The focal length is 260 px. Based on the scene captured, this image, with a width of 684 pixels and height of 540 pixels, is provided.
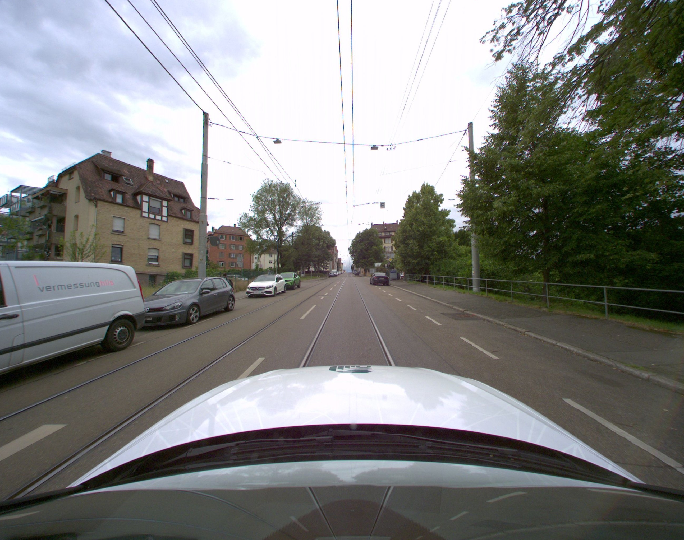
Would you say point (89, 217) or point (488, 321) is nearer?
point (488, 321)

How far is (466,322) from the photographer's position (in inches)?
311

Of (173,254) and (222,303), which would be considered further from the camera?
(173,254)

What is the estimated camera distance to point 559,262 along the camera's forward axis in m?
10.2

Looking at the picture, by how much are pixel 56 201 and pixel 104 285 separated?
3900cm

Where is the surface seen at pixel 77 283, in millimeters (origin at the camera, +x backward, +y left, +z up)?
(-4780, 4821, -242)

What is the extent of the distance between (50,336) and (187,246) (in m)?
34.3

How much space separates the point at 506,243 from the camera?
9.24 m

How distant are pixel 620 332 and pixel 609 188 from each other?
4672 mm

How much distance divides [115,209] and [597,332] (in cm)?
3817

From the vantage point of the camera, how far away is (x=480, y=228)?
990cm

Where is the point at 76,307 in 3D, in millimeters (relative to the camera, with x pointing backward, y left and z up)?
(-4649, 4717, -667)

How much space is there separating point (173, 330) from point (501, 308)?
10.8 m

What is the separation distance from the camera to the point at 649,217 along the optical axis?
9.55 m

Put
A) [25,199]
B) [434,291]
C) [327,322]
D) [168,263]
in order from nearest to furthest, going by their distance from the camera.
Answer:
[327,322], [434,291], [168,263], [25,199]

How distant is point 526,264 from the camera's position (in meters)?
9.56

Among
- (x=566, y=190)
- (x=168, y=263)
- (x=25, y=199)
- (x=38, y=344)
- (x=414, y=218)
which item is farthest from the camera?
(x=25, y=199)

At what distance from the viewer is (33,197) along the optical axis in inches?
1190

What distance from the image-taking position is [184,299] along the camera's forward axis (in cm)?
805

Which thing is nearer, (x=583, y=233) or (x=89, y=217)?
(x=583, y=233)

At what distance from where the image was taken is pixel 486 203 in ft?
32.3

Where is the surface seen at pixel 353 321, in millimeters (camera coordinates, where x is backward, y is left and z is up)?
(-7601, -336, -1508)

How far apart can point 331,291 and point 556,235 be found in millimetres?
13470
